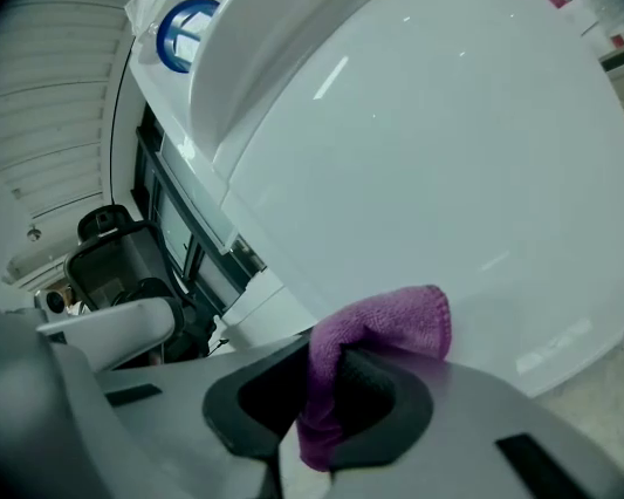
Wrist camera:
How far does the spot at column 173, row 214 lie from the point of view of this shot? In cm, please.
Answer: I'd estimate 144 cm.
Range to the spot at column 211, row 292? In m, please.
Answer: It's about 1.80 m away.
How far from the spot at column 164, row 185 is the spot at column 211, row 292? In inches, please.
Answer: Somewhere around 46 in.
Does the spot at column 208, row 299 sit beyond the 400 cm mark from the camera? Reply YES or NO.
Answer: NO.
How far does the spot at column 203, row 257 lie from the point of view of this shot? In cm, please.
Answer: Around 160 cm.
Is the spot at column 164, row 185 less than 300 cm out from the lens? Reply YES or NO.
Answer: YES.
